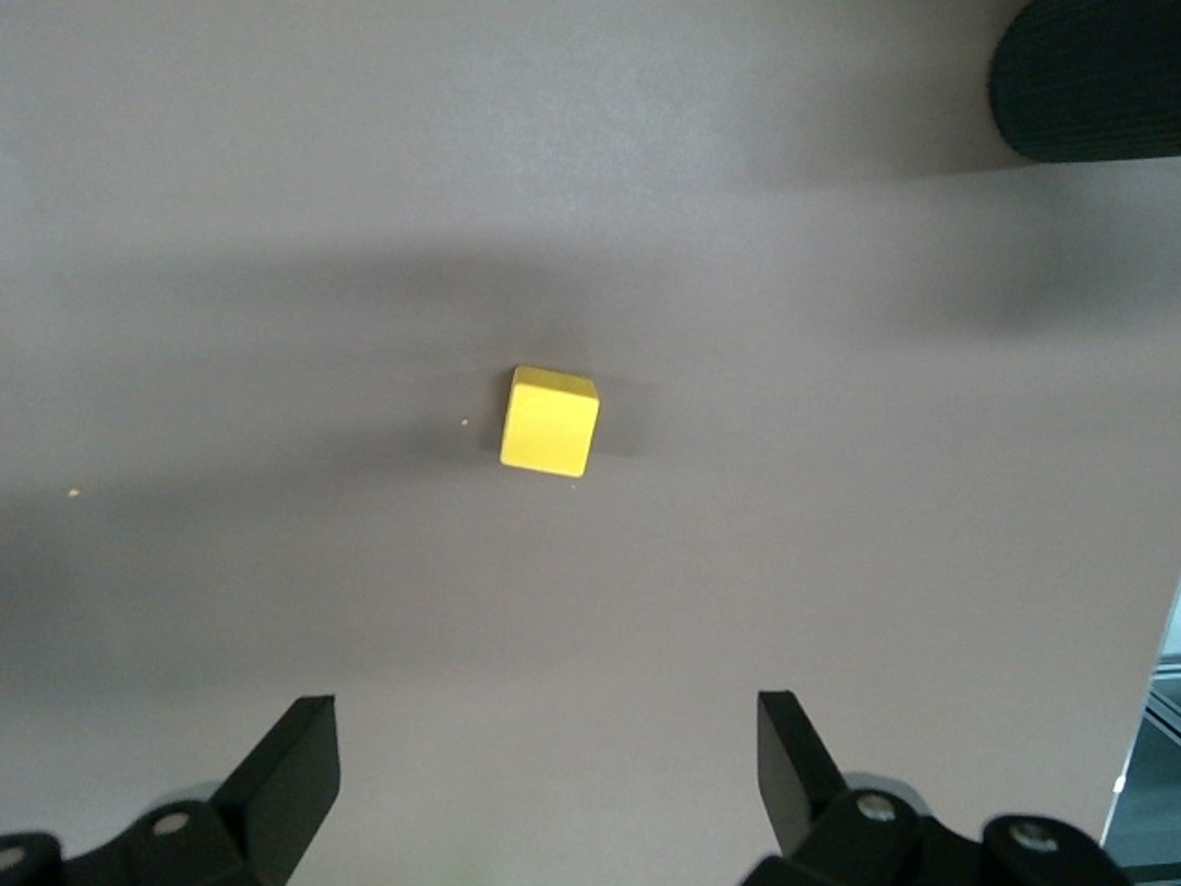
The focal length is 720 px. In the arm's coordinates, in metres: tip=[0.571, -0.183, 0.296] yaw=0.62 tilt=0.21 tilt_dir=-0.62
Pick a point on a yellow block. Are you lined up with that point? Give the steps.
Yellow block: at (550, 405)
Going straight down, the gripper lands at: (539, 413)
Error right in the picture ≈ 0.007 m
Error up in the picture ≈ 0.004 m
Picture right, in the arm's axes = (cos(yaw), sin(yaw)) = (cos(0.62), sin(0.62)) = (0.814, 0.581)
Picture up, in the arm's axes = (-sin(yaw), cos(yaw)) = (-0.581, 0.814)
Move = error right × picture right + error up × picture up = 0.007 × (0.814, 0.581) + 0.004 × (-0.581, 0.814) = (0.003, 0.007) m
Target = tip + move = (0.571, -0.183) + (0.003, 0.007) = (0.574, -0.176) m
Distance to move = √(0.003² + 0.007²) = 0.008 m
Lined up (within 0.02 m)? 0.008 < 0.02, so yes
